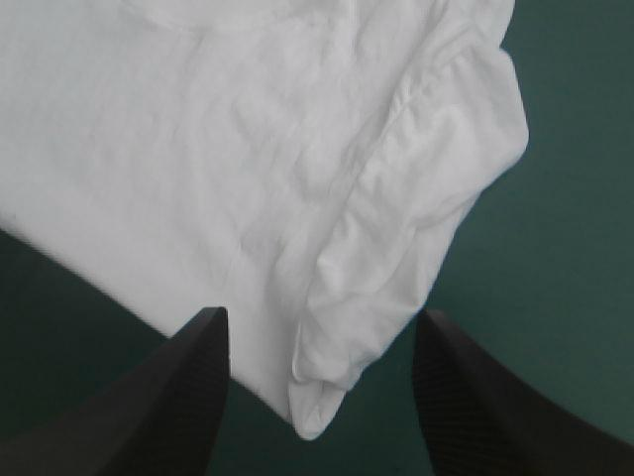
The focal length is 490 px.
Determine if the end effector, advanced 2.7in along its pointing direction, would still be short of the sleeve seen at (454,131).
Yes.
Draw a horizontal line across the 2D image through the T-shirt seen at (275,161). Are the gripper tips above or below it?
Below.
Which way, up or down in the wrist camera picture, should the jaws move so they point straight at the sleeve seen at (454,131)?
up
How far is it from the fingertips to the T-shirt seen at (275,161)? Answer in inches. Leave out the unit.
6.9
